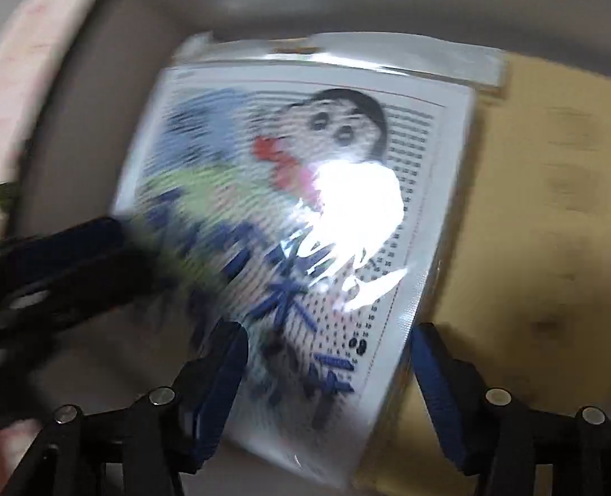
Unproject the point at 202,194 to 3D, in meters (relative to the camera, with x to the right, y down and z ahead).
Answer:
(-0.051, -0.026, 0.166)

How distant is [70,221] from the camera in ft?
0.56

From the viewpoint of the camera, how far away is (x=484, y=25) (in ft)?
0.42

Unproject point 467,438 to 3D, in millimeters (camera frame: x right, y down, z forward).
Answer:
(35, 43, 63)

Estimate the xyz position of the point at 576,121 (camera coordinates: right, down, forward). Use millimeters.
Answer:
(111, -52, 103)

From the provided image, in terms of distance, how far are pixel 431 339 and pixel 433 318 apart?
1.7cm

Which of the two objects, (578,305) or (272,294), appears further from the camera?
(272,294)

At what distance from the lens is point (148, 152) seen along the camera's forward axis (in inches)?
7.22

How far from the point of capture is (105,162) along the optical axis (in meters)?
0.18

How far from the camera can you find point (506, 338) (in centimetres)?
11.1

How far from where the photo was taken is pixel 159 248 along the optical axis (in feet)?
0.56

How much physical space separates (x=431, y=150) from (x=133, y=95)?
0.18 m

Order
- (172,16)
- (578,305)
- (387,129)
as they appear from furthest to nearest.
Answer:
(172,16) → (387,129) → (578,305)

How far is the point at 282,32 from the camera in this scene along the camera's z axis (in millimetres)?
187

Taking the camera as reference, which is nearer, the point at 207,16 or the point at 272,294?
the point at 272,294

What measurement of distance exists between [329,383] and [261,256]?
0.201ft

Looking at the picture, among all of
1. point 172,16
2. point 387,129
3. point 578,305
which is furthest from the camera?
point 172,16

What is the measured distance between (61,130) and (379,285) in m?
0.19

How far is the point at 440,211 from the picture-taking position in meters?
0.12

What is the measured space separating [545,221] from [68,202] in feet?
0.78

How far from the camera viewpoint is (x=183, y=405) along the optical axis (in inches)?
2.94

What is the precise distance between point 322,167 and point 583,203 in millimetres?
109

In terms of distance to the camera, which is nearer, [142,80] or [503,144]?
[503,144]
